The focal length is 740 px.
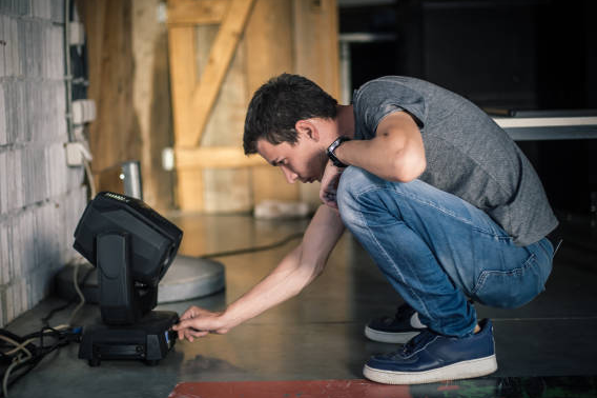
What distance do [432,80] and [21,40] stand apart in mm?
2894

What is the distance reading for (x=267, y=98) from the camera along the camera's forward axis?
5.92ft

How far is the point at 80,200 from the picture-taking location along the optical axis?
3228 millimetres

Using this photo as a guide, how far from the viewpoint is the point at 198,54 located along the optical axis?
483 centimetres

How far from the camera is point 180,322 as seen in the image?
2009mm

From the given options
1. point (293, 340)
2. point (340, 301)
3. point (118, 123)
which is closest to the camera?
point (293, 340)

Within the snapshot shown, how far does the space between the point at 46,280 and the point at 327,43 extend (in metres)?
2.55

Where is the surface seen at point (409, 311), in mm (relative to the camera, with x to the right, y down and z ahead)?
(334, 337, 2243)

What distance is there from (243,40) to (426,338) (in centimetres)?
328

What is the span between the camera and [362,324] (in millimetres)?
2381

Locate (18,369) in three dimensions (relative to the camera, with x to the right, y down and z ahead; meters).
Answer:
(-0.76, 0.46, 2.00)

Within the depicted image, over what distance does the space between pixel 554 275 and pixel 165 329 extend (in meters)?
1.70

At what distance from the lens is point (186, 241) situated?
399 cm

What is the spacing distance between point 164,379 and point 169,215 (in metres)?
3.02

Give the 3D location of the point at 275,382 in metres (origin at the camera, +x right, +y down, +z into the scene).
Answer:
(-0.06, 0.46, 1.87)

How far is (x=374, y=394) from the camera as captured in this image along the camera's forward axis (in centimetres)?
177

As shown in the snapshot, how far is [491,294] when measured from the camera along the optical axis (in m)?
1.81

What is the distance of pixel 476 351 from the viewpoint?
73.6 inches

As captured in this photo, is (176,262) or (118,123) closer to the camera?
(176,262)

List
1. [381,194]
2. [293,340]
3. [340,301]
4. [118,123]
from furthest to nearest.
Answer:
[118,123] → [340,301] → [293,340] → [381,194]

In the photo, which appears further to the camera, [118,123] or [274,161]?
[118,123]

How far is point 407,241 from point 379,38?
3.91m
